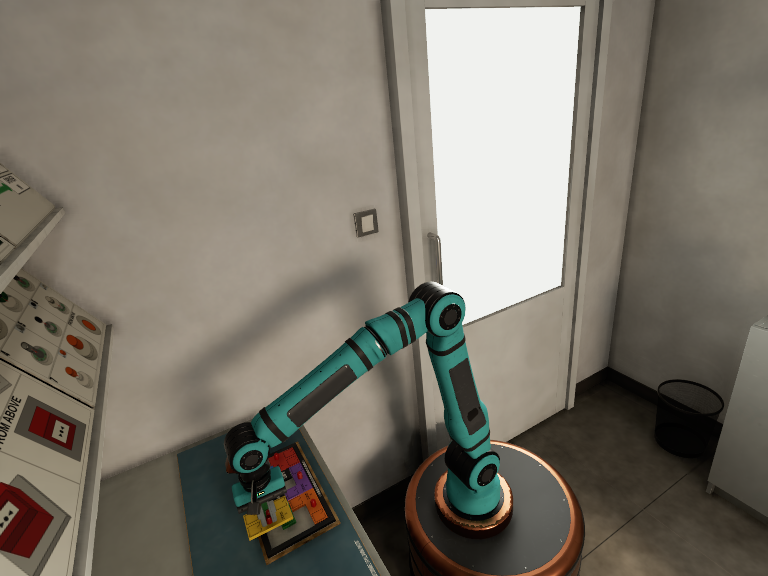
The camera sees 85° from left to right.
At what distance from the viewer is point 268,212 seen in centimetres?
129.6

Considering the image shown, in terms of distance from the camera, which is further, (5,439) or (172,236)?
(172,236)

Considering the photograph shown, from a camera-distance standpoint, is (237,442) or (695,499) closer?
(237,442)

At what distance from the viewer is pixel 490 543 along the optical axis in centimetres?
130.8

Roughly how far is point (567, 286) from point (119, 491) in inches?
77.90

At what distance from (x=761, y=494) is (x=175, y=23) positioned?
254.0 centimetres

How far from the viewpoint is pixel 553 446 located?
218.7 centimetres

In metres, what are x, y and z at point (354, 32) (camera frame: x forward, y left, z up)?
(1.256, 0.088, 0.762)

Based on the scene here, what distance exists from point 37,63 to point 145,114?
0.22m

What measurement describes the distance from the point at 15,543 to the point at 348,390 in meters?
1.22

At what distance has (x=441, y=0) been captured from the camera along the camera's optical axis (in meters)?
1.31

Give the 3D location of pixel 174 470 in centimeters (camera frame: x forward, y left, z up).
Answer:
(129.5, 64.4, -56.1)

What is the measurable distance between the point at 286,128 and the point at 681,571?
83.01 inches

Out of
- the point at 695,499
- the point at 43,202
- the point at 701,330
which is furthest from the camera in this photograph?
the point at 701,330

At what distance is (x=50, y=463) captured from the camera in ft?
2.03

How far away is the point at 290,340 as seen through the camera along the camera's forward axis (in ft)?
4.82

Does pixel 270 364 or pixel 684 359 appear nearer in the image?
pixel 270 364

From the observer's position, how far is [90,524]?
0.58 metres

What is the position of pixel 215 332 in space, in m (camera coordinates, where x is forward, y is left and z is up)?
(1.331, 0.532, -0.141)

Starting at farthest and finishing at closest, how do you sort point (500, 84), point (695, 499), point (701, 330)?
1. point (701, 330)
2. point (695, 499)
3. point (500, 84)

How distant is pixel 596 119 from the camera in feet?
5.88

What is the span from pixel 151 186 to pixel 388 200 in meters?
0.73

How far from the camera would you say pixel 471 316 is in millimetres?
1847
